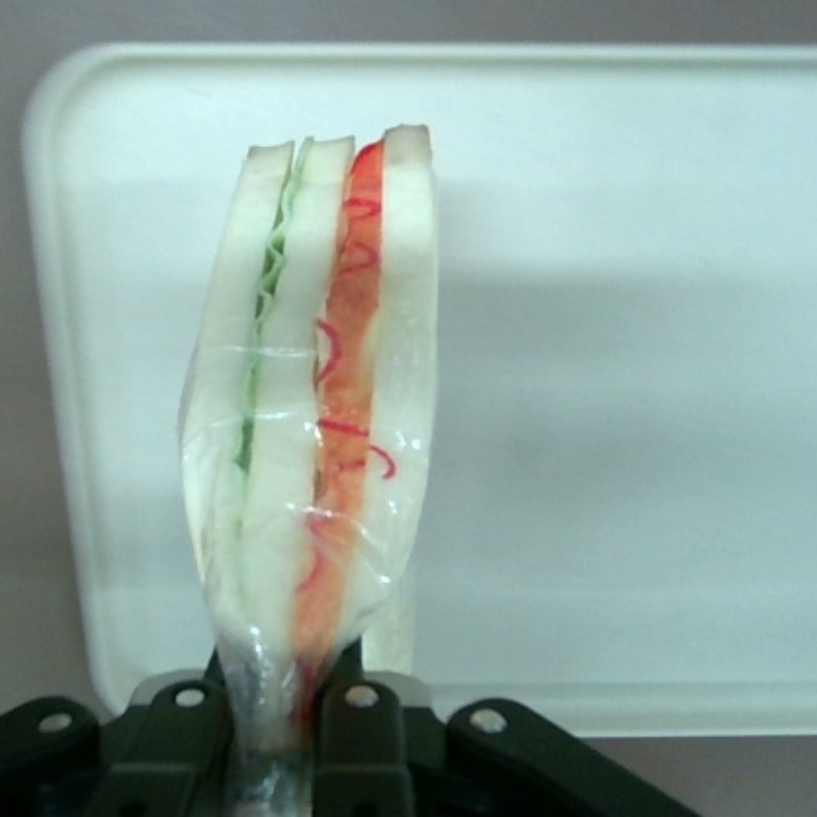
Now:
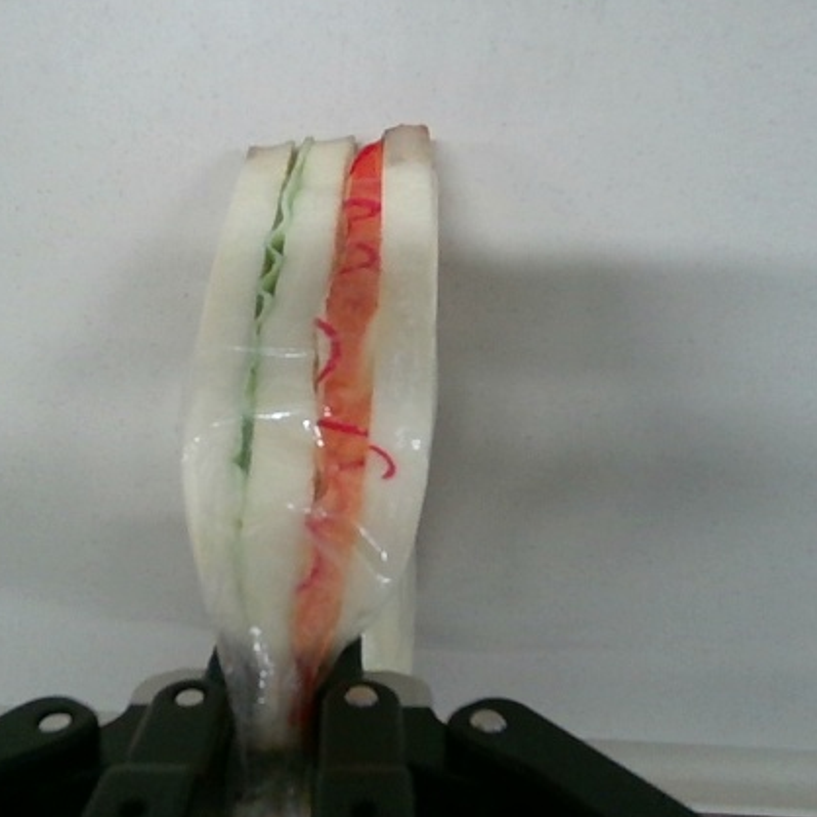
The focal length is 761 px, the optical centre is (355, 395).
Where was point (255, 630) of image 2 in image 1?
moved
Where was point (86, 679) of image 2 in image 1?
hidden
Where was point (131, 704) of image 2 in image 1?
on the gripper
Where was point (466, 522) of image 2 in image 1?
[629, 513]
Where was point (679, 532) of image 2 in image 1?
[793, 511]
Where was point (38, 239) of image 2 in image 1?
hidden
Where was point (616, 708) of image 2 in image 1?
[744, 655]
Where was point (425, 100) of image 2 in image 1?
[607, 198]
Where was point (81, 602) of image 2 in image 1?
hidden
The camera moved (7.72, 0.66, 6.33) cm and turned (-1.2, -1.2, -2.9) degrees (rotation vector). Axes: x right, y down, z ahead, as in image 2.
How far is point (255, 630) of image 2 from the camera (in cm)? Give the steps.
Match in image 1: it moved, so can't triangulate
Estimated depth ≈ 12.7 cm
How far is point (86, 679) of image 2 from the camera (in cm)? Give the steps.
Match in image 1: hidden, so can't triangulate
Estimated depth ≈ 25.5 cm
